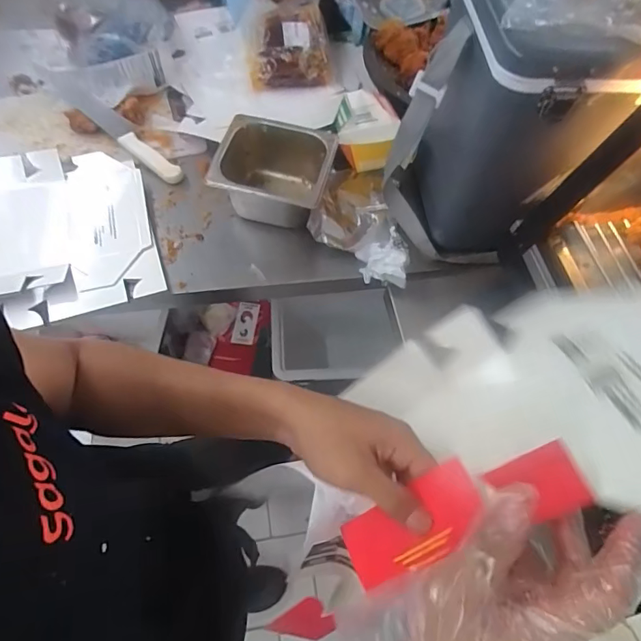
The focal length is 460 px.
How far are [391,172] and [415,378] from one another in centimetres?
38.3

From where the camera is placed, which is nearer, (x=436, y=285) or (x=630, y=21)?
(x=630, y=21)

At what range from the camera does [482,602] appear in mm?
239

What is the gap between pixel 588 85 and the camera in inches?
19.56

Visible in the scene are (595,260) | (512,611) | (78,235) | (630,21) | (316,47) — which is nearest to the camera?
(512,611)

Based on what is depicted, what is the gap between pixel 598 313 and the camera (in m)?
0.39

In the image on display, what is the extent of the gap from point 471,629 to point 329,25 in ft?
3.61

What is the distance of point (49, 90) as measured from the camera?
0.87 m

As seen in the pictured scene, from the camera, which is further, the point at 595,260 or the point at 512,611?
the point at 595,260

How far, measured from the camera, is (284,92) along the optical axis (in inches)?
36.18

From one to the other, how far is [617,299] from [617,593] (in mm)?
246

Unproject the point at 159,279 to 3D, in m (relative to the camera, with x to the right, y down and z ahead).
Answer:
(-0.239, -0.061, 0.686)

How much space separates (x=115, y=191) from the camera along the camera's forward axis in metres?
0.76

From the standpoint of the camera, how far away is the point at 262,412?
1.163 feet

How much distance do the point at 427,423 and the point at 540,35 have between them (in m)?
0.41

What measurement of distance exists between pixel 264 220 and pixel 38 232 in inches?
13.80

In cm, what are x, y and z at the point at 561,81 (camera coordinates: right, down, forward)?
(25.4, -25.2, 48.7)

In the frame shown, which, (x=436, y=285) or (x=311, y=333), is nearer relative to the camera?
(x=436, y=285)

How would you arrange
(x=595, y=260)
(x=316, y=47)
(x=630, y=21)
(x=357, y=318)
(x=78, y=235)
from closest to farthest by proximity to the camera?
(x=630, y=21) < (x=595, y=260) < (x=78, y=235) < (x=316, y=47) < (x=357, y=318)

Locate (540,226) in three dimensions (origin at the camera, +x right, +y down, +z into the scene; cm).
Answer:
(28.9, -12.4, 60.6)

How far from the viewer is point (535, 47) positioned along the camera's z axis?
1.536 ft

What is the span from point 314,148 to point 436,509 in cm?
63.2

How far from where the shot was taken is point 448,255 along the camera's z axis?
2.573ft
